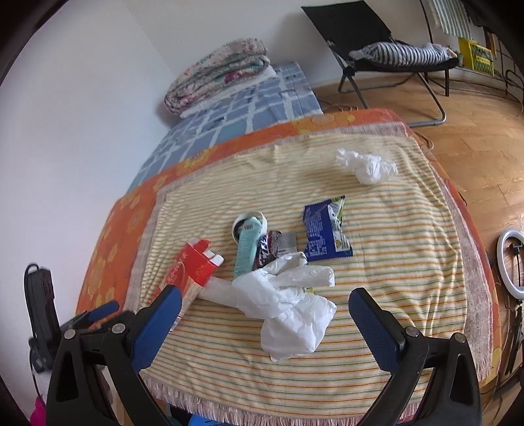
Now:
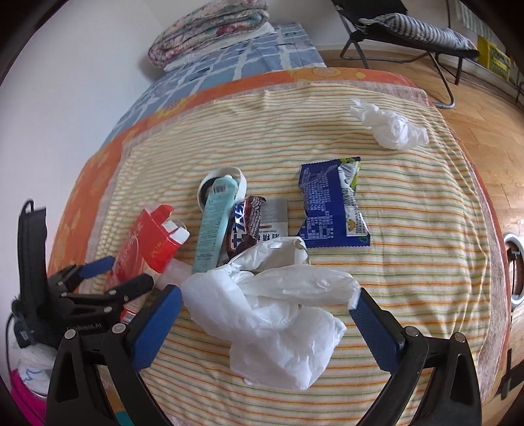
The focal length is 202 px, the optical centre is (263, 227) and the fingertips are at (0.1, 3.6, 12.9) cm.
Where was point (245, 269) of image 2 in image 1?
[271, 273]
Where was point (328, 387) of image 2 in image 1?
[332, 358]
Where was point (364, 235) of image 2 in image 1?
[348, 249]
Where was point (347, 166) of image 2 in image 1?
[334, 204]
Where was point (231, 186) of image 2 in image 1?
[256, 224]
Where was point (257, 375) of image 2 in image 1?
[279, 347]
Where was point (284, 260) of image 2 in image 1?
[293, 265]
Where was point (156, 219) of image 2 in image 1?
[198, 249]
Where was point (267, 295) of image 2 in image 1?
[284, 284]
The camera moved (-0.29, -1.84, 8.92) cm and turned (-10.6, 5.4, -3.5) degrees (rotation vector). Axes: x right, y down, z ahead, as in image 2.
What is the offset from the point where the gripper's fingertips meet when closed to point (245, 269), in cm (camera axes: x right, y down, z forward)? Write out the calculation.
In image 1: (271, 273)
Lens distortion: small
Corrected for the turn = (271, 273) rotated by (10.6, -5.4, 3.5) degrees = (250, 235)
Shift in y = 235 - 269 = -34 px
Pixels from centre = 235 - 227 = 8 px
Depth = (focal length * move down - pixels from centre * move ahead) / shift = (202 * (-1.84) - 8 * 8.92) / (-34) = (-371.68 - 71.36) / (-34) = -443.04 / (-34) = 13.0 cm
Right of the camera = (x - centre x) * depth / focal length = (245 - 263) * 13.0 / 202 = -1.2 cm
Down from the camera = (y - centre y) * depth / focal length = (269 - 227) * 13.0 / 202 = 2.7 cm
From the fingertips = (right, down, depth) - fingertips = (-1.2, 2.7, 13.0) - (0.1, 3.6, 12.9) = (-1.3, -0.9, 0.1) cm
Would closing now pinch that exact spot? yes
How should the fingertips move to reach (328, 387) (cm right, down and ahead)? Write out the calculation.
In image 1: (332, 358)
Lens distortion: too large to triangulate
Depth by eye ~ 12.0 cm
Right of the camera ~ 5.3 cm
Down from the camera ~ 13.0 cm
From the fingertips = (right, down, depth) - fingertips = (5.3, 13.0, 12.0) - (0.1, 3.6, 12.9) = (5.2, 9.4, -0.9) cm
Would closing now pinch that exact spot? no
